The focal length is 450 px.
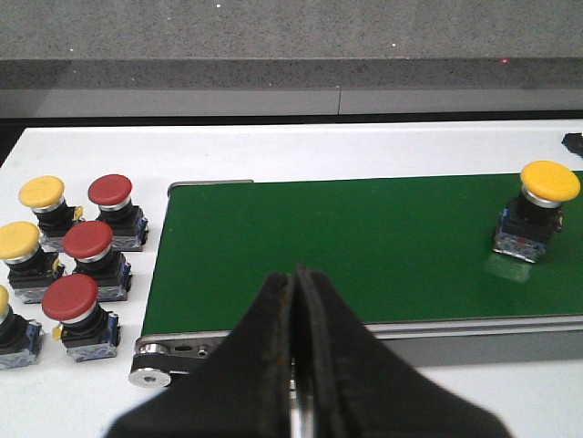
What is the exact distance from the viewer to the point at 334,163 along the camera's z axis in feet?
1.776

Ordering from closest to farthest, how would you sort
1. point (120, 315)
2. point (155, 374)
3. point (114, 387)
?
point (155, 374)
point (114, 387)
point (120, 315)

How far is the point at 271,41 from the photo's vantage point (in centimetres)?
56.0

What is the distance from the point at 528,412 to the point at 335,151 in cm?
33.4

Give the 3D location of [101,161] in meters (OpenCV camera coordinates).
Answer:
(-0.232, -0.046, 0.547)

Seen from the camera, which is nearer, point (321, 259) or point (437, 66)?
point (321, 259)

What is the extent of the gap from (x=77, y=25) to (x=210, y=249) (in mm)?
413

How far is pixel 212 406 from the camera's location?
61 millimetres

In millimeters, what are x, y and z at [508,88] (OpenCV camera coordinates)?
(275, -141, 573)

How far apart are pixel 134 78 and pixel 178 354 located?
36.7cm

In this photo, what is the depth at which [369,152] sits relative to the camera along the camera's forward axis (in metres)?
0.555

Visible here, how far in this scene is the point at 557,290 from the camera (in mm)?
334

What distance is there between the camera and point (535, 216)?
0.334 metres

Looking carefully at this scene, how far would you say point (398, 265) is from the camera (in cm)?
35.2

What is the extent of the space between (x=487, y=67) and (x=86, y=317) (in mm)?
500

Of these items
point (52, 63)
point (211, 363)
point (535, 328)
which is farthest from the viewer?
point (52, 63)

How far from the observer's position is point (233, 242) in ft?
1.212

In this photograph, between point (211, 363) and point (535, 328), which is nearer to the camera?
point (211, 363)

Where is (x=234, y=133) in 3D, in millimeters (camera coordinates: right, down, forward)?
(-76, -85, 585)

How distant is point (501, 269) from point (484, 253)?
0.018 meters

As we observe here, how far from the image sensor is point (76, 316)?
0.320 m

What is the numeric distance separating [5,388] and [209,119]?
1.226ft

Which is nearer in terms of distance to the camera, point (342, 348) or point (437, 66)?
point (342, 348)
